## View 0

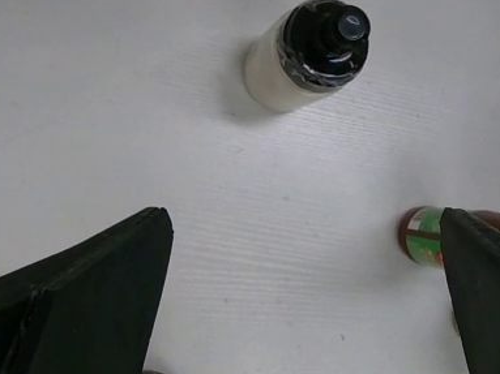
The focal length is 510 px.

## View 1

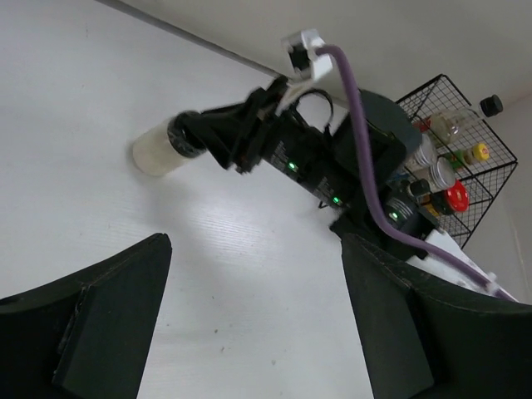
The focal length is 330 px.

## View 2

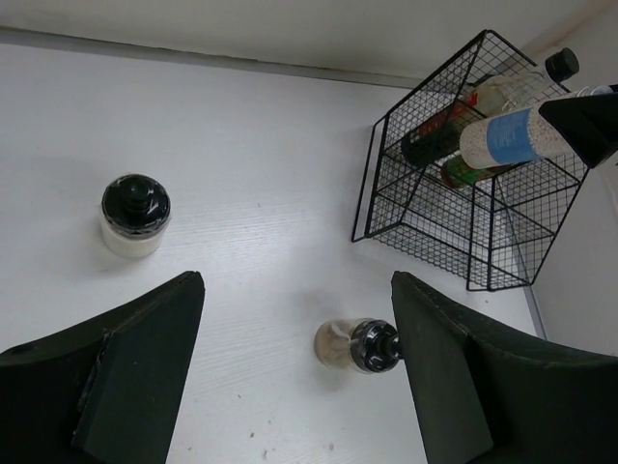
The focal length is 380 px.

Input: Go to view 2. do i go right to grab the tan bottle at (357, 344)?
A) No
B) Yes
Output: B)
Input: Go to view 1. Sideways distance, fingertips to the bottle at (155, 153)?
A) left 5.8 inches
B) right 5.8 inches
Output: A)
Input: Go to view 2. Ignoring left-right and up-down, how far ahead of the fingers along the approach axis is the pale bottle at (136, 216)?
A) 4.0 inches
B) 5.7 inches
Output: B)
